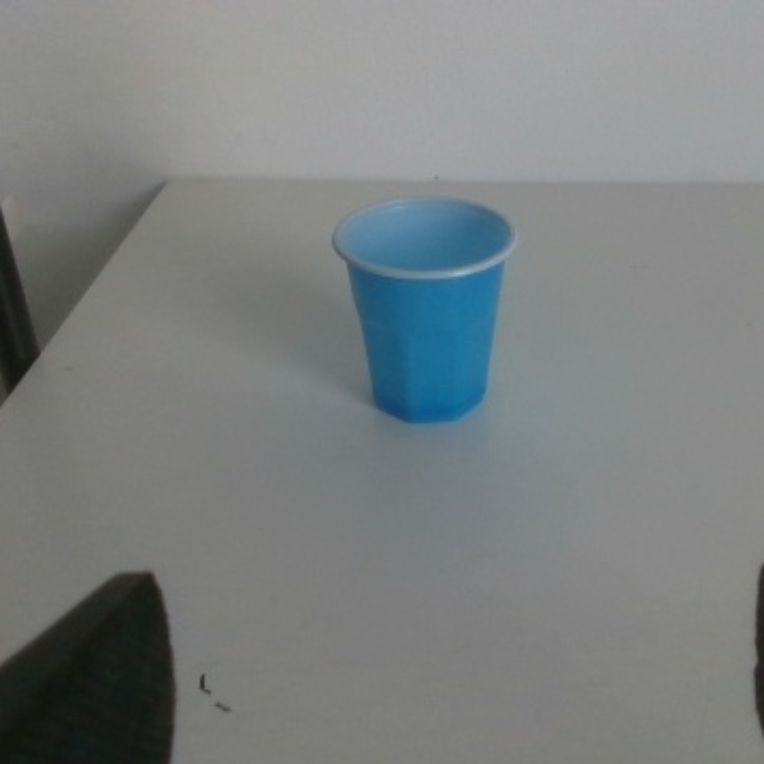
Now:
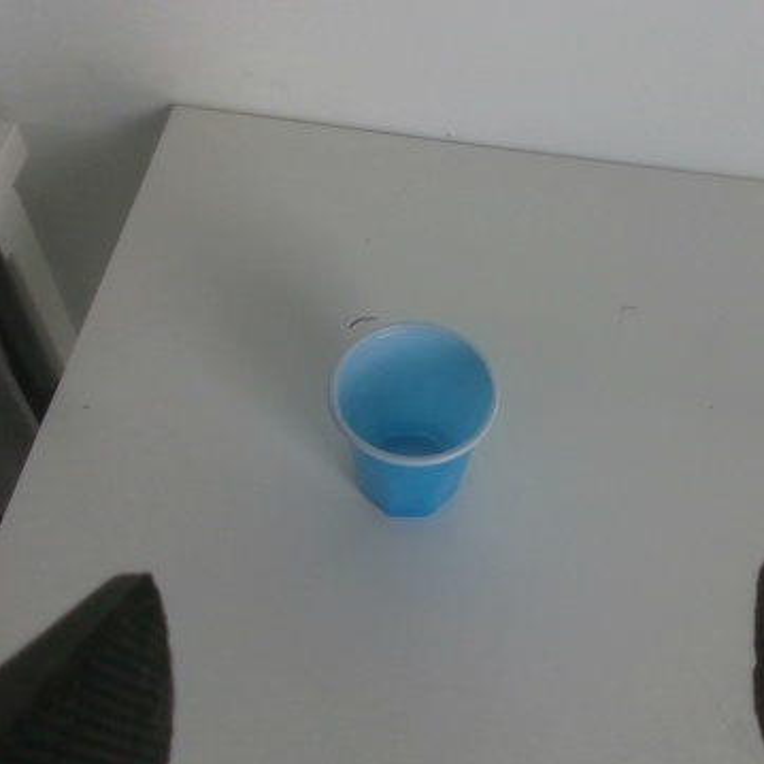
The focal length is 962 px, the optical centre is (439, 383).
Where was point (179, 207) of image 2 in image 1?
[171, 239]
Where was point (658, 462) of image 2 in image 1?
[699, 367]
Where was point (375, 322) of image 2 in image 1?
hidden
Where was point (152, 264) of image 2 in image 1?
[142, 275]
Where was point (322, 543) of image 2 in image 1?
[334, 450]
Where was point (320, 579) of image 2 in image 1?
[334, 478]
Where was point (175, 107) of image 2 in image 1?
[168, 183]
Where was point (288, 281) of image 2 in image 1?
[283, 276]
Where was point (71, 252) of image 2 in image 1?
hidden
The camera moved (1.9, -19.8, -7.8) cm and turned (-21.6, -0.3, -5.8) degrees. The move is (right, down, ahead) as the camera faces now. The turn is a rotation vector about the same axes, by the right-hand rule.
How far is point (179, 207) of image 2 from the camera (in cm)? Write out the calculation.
Match in image 1: (171, 239)
Lens distortion: small
With the camera's turn undone = (171, 239) rotated by (21.6, 0.3, 5.8) degrees = (175, -206)
Parallax in y = -206 − 207 = -413 px
Pixels from centre = -206 − 383 = -589 px
Depth = (focal length × move down − pixels from centre × move ahead) / parallax = (962 × (-19.8) − (-589) × (-7.8)) / (-413) = (-19047.6 − 4594.2) / (-413) = -23641.8 / (-413) = 57.2 cm
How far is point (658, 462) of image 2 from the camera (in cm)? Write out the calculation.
Match in image 1: (699, 367)
Lens distortion: small
With the camera's turn undone = (699, 367) rotated by (21.6, 0.3, 5.8) degrees = (744, 14)
Parallax in y = 14 − 462 = -448 px
Pixels from centre = 14 − 383 = -369 px
Depth = (focal length × move down − pixels from centre × move ahead) / parallax = (962 × (-19.8) − (-369) × (-7.8)) / (-448) = (-19047.6 − 2878.2) / (-448) = -21925.8 / (-448) = 48.9 cm
